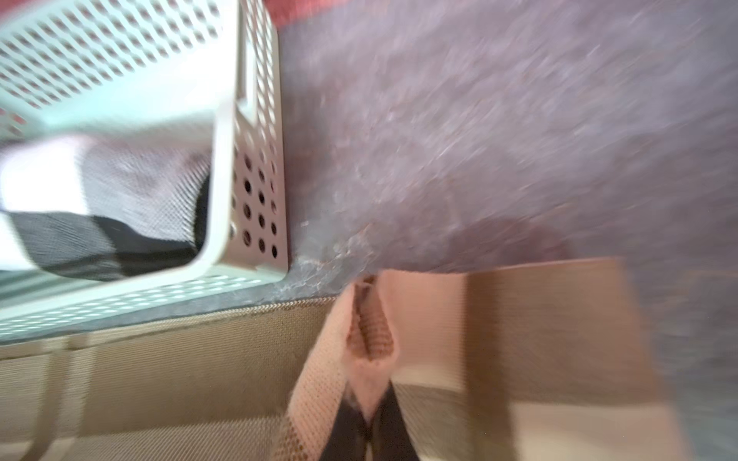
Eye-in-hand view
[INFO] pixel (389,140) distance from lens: 8.0 in
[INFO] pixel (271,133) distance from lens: 7.7 in
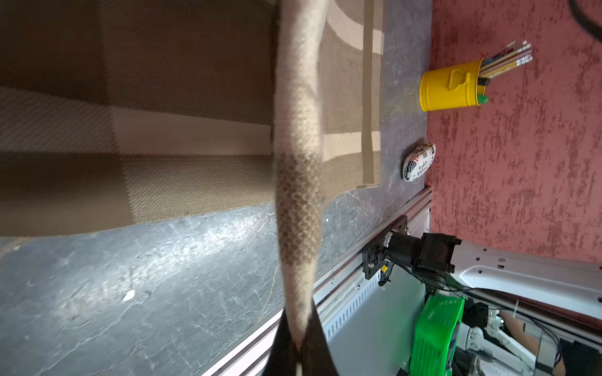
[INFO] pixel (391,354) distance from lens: 23.9 in
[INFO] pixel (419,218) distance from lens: 25.0 in
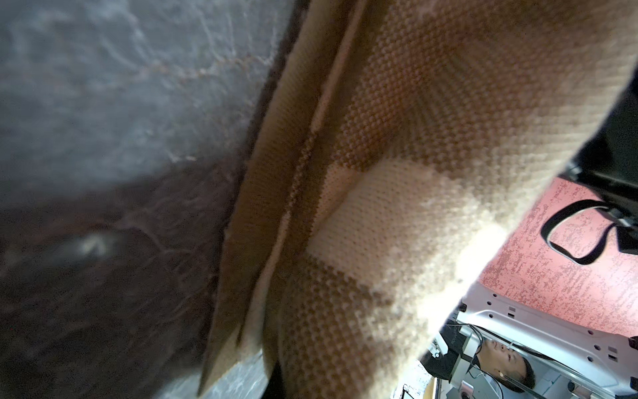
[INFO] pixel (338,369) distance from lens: 2.4 in
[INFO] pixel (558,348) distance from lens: 12.6 in
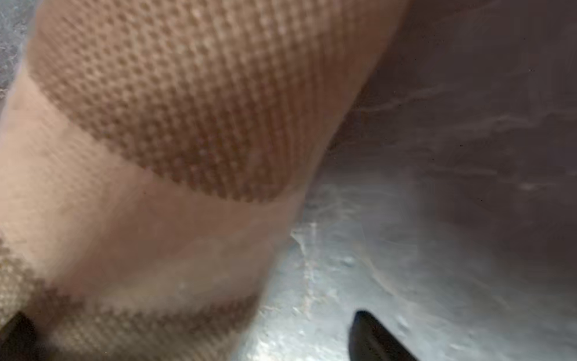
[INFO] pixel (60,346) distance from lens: 3.2 in
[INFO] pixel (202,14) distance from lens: 2.5 in
